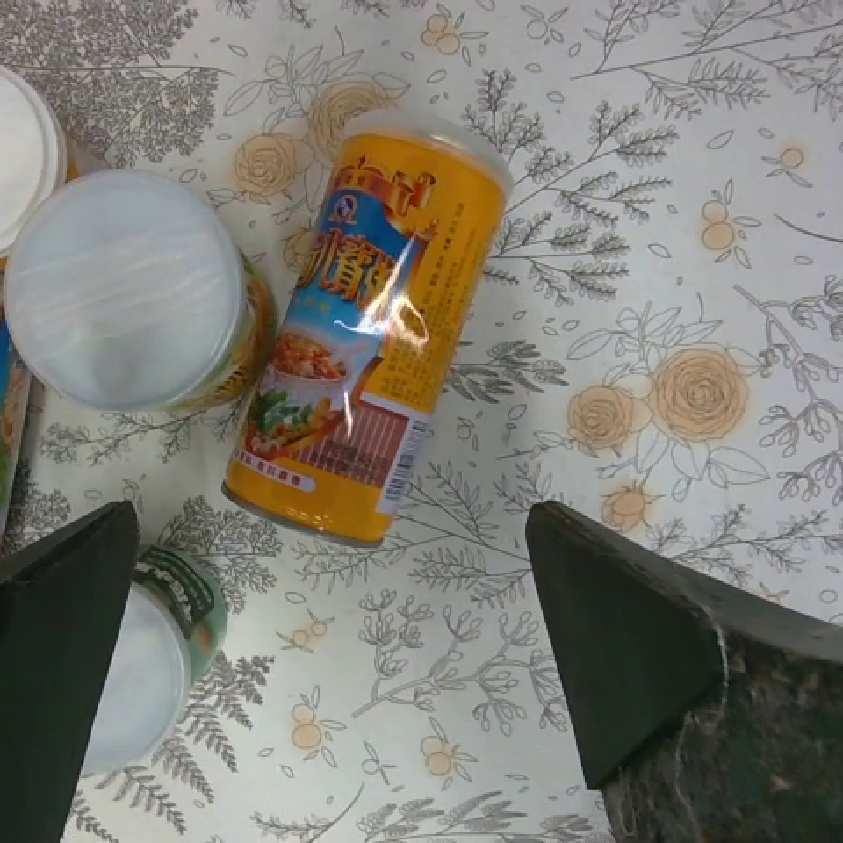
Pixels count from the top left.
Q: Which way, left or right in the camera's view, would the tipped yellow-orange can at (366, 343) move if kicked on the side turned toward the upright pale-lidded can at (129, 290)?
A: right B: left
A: A
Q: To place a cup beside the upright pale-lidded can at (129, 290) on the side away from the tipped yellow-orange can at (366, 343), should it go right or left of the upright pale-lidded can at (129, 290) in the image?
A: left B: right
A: A
